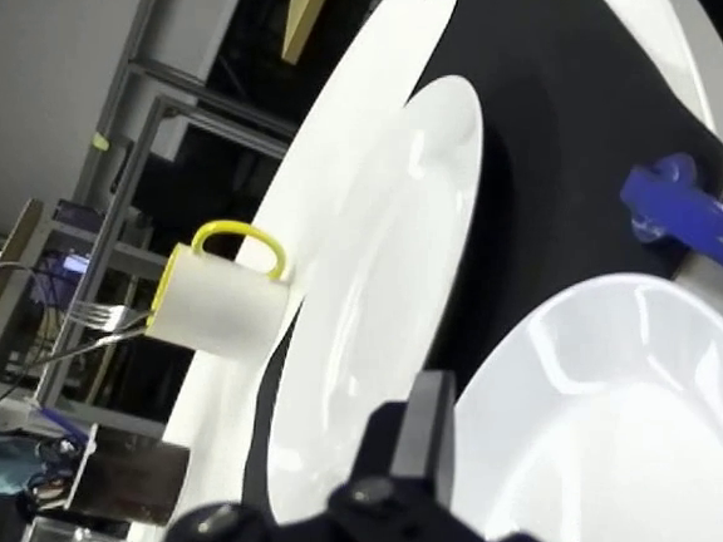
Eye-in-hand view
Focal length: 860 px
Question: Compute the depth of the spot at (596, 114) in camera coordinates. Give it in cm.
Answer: 31.4 cm

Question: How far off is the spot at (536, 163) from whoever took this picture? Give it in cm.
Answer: 35.1 cm

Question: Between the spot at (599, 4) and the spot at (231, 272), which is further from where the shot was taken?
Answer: the spot at (231, 272)

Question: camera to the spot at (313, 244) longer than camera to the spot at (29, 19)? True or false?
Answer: false

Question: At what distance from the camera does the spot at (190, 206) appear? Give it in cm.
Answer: 399.6 cm

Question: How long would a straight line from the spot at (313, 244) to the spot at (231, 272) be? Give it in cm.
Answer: 7.1 cm

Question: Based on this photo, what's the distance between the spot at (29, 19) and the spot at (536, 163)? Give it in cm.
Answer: 442.2 cm

